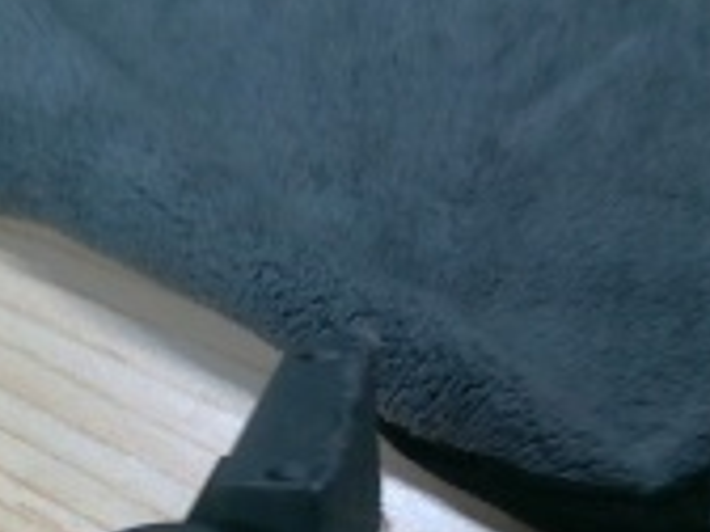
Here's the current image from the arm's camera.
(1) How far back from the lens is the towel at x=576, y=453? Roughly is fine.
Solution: ~12 centimeters
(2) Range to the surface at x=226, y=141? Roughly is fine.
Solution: ~19 centimeters
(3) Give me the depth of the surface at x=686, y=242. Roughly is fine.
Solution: ~14 centimeters
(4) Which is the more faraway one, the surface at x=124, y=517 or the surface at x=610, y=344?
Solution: The surface at x=124, y=517
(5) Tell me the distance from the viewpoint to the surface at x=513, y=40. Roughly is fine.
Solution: ~19 centimeters
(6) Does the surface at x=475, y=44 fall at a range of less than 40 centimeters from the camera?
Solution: Yes
